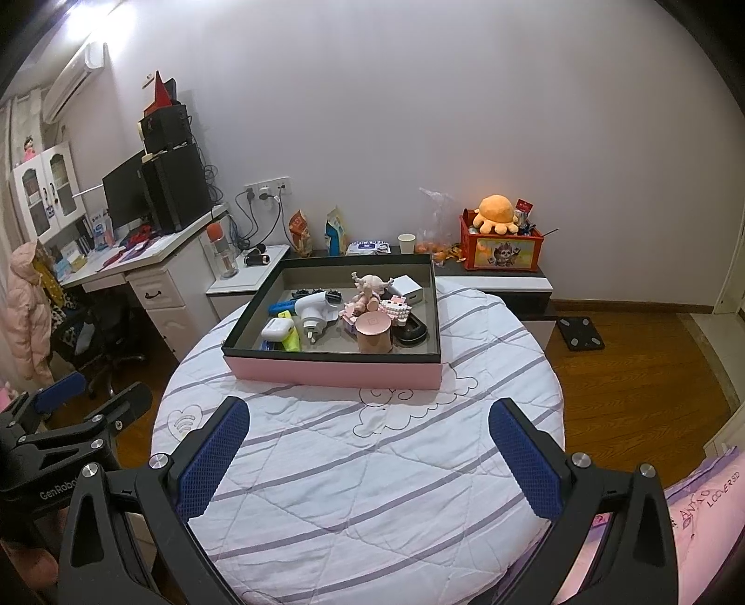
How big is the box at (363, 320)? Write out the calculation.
Actual size ≈ 29.8 cm
Edges: (239, 318), (438, 322)
Apparent size = sqrt((438 - 239)^2 + (322 - 318)^2) = 199 px
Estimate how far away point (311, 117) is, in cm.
98.5
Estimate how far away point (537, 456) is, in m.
0.071
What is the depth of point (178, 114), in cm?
82.6
